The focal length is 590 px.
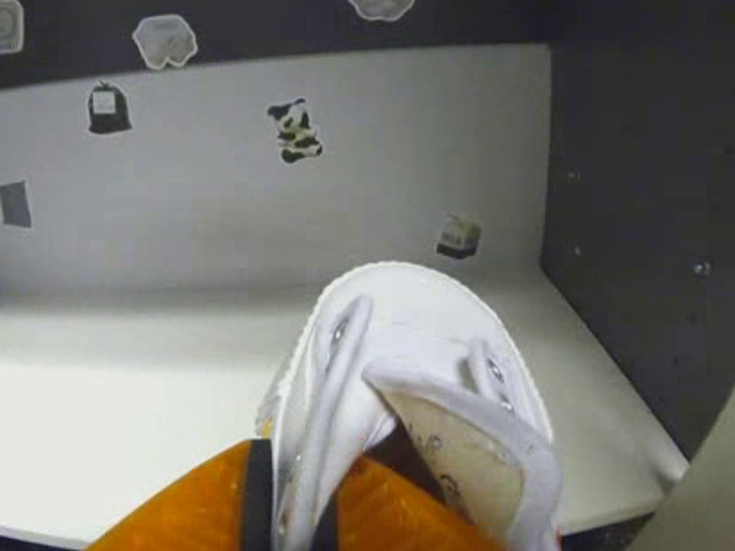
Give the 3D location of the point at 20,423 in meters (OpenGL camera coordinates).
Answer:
(-0.211, -0.116, -0.305)

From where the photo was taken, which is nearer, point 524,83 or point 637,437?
point 637,437

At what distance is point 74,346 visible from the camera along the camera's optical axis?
0.392 m

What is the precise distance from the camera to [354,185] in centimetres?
44.4

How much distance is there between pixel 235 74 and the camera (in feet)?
1.275

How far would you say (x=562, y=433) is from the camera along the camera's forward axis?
298 millimetres

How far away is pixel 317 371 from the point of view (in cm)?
14.6

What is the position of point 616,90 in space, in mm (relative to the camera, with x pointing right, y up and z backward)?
(155, 118, -308)

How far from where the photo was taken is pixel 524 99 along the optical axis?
0.416 metres

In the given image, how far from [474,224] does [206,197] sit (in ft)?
0.725

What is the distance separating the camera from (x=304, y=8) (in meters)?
0.367

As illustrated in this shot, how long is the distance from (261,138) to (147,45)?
12.0cm

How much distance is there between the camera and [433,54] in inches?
15.48

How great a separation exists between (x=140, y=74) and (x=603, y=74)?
1.084 ft

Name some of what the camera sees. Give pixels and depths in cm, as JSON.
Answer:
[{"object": "white canvas shoe", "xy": [412, 383], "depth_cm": 13.5}]

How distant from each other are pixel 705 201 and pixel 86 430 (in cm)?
36.3

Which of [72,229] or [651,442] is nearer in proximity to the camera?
[651,442]

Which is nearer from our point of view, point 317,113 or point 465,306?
point 465,306
